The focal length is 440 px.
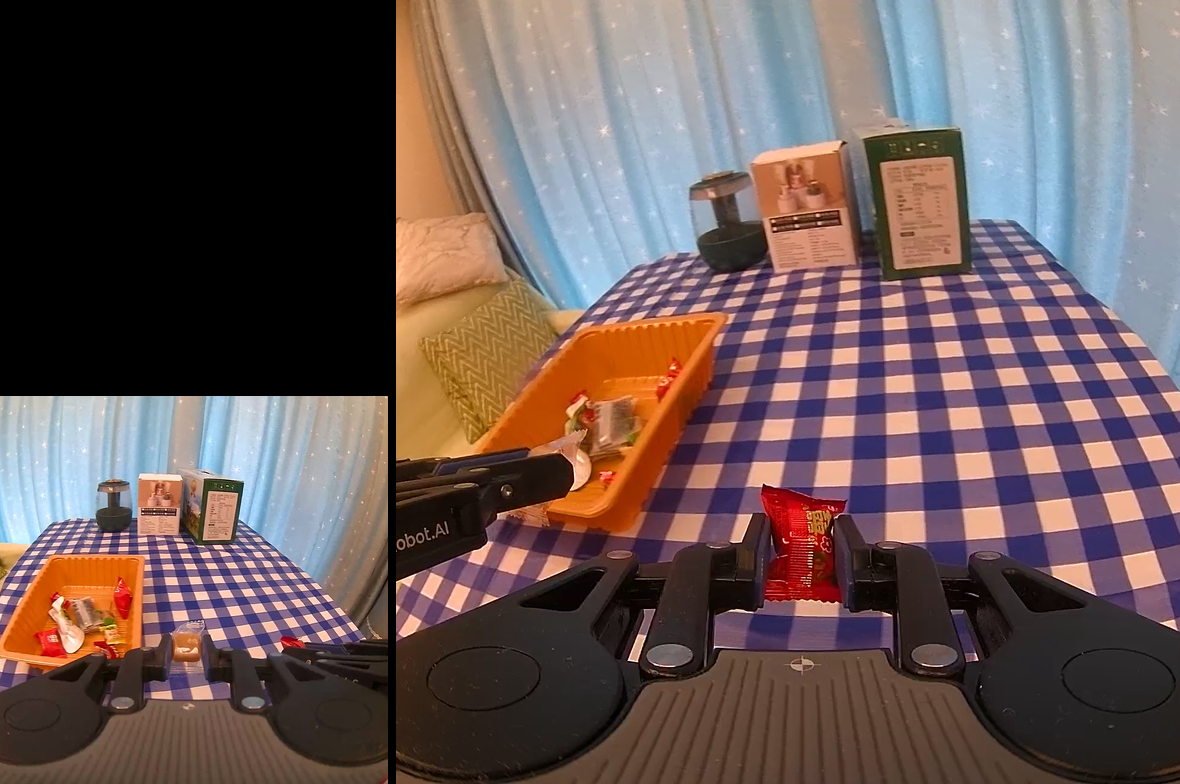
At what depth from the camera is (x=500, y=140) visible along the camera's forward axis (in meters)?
1.084

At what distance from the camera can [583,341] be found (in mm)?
520

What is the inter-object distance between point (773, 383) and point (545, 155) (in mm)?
1200

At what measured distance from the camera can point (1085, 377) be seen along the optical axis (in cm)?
36.8

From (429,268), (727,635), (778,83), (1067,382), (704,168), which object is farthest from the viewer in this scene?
(429,268)

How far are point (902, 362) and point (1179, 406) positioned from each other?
0.952 ft

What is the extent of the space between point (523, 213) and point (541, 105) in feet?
1.305

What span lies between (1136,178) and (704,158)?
919 millimetres

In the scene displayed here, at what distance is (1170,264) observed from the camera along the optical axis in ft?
2.066

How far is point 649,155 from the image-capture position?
0.988 metres

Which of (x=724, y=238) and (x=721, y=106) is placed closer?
(x=724, y=238)

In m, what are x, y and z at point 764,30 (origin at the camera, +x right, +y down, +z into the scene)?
(-0.054, -0.752, 0.710)

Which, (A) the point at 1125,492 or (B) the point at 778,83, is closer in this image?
(A) the point at 1125,492

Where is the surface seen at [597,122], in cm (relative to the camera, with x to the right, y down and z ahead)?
(-49.7, -70.5, 94.6)

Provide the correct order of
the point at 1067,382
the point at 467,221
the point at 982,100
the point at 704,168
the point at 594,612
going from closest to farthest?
1. the point at 594,612
2. the point at 1067,382
3. the point at 982,100
4. the point at 704,168
5. the point at 467,221

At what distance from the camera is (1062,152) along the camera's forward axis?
2.171 feet

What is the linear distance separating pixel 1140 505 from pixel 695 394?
0.411 m

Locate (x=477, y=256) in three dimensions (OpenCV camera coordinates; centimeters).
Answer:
(-102.0, -45.9, 118.0)

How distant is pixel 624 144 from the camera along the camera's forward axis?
0.985 m

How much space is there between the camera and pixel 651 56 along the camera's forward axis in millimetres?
796

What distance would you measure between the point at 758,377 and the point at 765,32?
0.770m

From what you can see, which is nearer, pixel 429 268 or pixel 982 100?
pixel 982 100

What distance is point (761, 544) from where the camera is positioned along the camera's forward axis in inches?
4.22
